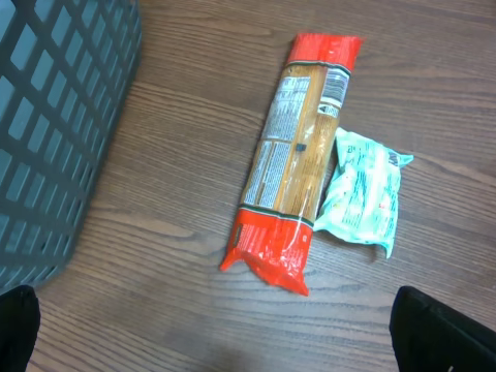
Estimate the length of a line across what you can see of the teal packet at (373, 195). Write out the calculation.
Real span ≈ 6.6 cm
Endpoints: (330, 185), (397, 201)
Apparent span = √((397 - 330)² + (201 - 185)²) = 69 px
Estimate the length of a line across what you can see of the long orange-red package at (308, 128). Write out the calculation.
Real span ≈ 28.2 cm
Endpoints: (264, 280), (336, 36)
Apparent span = √((336 - 264)² + (280 - 36)²) = 254 px
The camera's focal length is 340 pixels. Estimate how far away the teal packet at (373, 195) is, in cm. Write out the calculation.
Depth = focal length · real span / apparent span = 340 · 6.6 / 69 = 32.5 cm
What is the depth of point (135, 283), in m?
0.359
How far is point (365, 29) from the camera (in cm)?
43.1
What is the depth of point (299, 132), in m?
0.354
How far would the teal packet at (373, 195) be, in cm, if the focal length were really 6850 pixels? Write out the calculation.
Depth = focal length · real span / apparent span = 6850 · 6.6 / 69 = 655.2 cm
